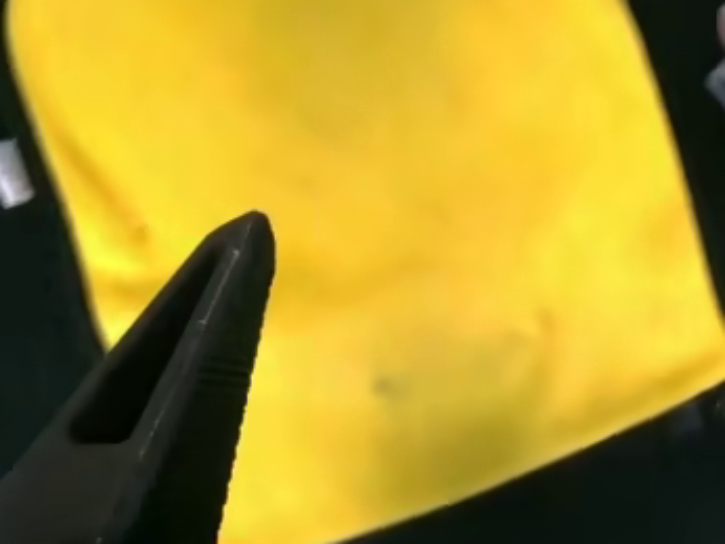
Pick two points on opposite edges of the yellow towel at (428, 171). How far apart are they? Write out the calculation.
Actual size ≈ 27.9 cm
Edge pixels: (86, 286), (658, 94)
Size in pixels = sqrt((658 - 86)^2 + (286 - 94)^2) = 603 px
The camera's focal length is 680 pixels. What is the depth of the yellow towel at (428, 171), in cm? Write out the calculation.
Depth = focal length * actual size / size in pixels = 680 * 27.9 / 603 = 31.5 cm
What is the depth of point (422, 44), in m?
0.311
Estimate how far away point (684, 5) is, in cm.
35.6
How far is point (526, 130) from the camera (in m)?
0.323
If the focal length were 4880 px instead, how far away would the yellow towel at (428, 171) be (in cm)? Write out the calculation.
Depth = focal length * actual size / size in pixels = 4880 * 27.9 / 603 = 225.8 cm
